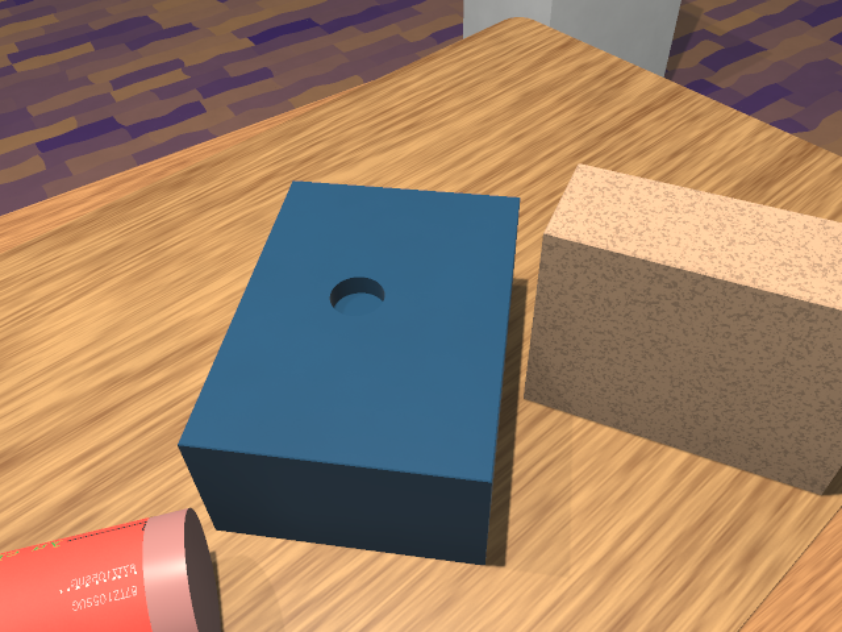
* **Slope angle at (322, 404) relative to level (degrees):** 0
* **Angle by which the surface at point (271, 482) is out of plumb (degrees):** 0
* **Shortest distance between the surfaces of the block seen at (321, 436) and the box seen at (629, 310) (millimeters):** 11
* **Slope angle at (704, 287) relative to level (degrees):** 90
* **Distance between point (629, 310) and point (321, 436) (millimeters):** 139
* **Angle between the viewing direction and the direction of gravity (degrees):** 43
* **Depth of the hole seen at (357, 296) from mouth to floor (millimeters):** 11
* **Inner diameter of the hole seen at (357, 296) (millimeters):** 26
